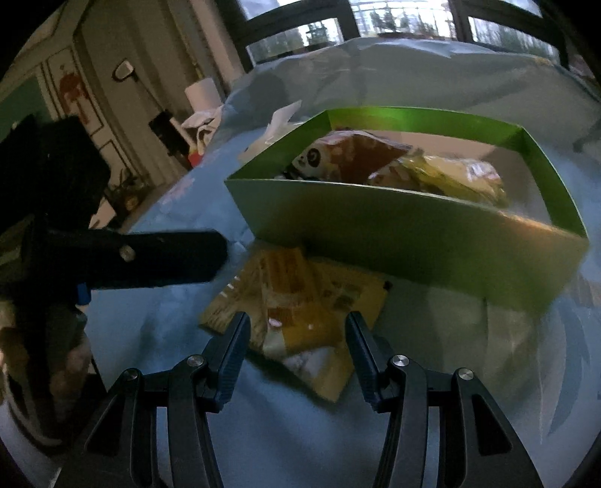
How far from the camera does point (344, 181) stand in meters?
0.15

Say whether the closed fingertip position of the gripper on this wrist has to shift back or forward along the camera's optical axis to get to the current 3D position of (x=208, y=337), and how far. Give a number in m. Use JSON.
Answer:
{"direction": "forward", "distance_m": 0.030}

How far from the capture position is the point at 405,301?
0.453 ft

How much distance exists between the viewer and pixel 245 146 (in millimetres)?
471

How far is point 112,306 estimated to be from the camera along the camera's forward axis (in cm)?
22.6

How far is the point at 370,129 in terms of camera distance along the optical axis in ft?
0.87

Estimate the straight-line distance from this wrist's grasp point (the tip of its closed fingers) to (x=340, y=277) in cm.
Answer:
4.9

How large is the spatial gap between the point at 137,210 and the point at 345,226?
221.0cm

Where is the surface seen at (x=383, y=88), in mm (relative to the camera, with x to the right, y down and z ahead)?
(188, -374, 391)

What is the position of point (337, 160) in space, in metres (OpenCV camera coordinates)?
(0.026, -0.065, 0.146)

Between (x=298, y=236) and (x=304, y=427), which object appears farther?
(x=298, y=236)

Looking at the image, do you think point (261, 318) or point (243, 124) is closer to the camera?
point (261, 318)

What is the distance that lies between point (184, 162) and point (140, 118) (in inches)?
32.72

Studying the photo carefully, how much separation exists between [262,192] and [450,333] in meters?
0.16

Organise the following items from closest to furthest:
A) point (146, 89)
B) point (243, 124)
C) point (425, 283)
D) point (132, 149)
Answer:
point (425, 283) < point (243, 124) < point (146, 89) < point (132, 149)

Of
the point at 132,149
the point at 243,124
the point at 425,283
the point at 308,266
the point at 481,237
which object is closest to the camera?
the point at 481,237

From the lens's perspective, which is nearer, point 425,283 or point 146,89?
point 425,283

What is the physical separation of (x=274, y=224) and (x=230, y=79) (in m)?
1.35

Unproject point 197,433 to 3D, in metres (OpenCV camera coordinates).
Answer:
(-0.026, 0.046, 0.043)

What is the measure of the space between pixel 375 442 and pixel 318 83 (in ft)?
2.12

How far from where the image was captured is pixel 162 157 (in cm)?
160.5

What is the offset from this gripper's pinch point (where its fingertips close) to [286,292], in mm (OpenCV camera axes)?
(-9, -14, 19)

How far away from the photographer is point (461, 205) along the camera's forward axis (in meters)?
0.09

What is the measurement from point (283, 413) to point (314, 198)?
0.433 ft

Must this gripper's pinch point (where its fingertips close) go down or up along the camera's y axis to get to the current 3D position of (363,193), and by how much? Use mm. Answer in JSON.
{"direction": "up", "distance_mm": 71}

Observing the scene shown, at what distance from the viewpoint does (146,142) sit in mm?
1520

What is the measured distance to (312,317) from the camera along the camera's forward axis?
0.13 metres
